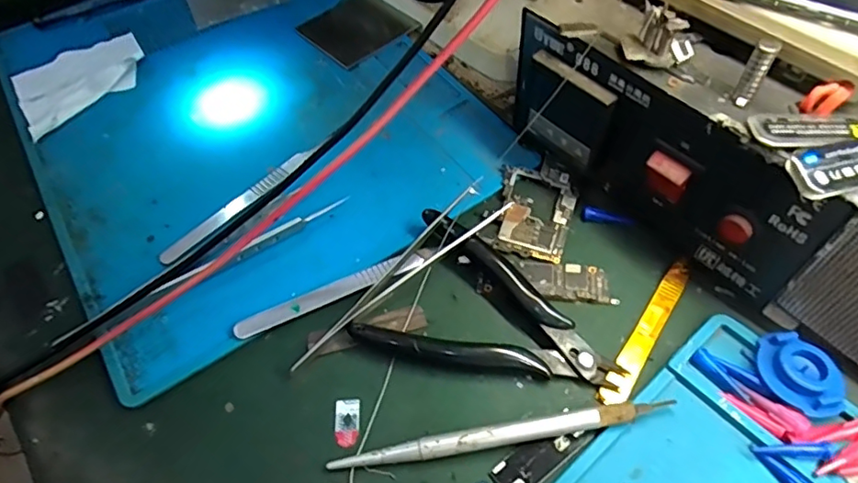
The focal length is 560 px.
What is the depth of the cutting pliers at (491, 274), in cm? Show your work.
Edges: (441, 224), (616, 388)
Actual size across the line of sight ≈ 11.0 cm
Size in pixels = √((616 − 441)² + (388 − 224)²) = 240 px
Depth = focal length × actual size ÷ size in pixels = 560 × 11.0 ÷ 240 = 25.7 cm
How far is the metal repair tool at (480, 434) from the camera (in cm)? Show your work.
Edges: (324, 467), (668, 405)
Actual size across the line of sight ≈ 14.5 cm
Size in pixels = √((668 − 324)² + (467 − 405)²) = 350 px
Depth = focal length × actual size ÷ size in pixels = 560 × 14.5 ÷ 350 = 23.2 cm
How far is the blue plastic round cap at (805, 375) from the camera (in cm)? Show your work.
Edges: (756, 345), (844, 404)
Actual size across the line of sight ≈ 4.4 cm
Size in pixels = √((844 − 756)² + (404 − 345)²) = 106 px
Depth = focal length × actual size ÷ size in pixels = 560 × 4.4 ÷ 106 = 23.2 cm
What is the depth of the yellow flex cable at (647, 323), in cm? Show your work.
Edges: (685, 262), (607, 404)
Actual size across the line of sight ≈ 7.5 cm
Size in pixels = √((685 − 607)² + (404 − 262)²) = 162 px
Depth = focal length × actual size ÷ size in pixels = 560 × 7.5 ÷ 162 = 25.9 cm
